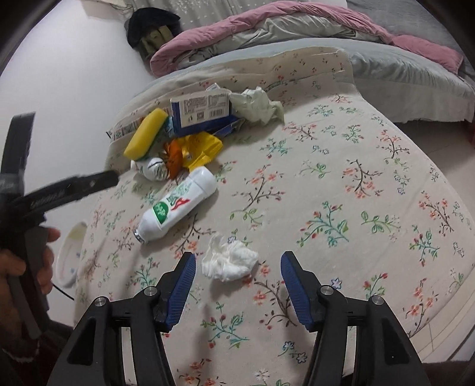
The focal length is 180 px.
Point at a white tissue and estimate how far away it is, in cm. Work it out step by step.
Location: (225, 262)
Edges: (221, 281), (237, 240)
Size in pixels = sqrt((237 - 221)^2 + (281 - 240)^2) = 44 px
Actual size: about 3.9 cm
Distance from the camera = focal length * actual size / size in pixels = 180 * 3.9 / 44 = 16.0 cm
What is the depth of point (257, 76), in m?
0.26
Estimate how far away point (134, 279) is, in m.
0.18
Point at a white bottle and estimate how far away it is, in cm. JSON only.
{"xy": [200, 184], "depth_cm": 19.5}
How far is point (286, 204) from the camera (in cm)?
18.1
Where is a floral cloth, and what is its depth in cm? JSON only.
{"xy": [332, 185], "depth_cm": 17.5}
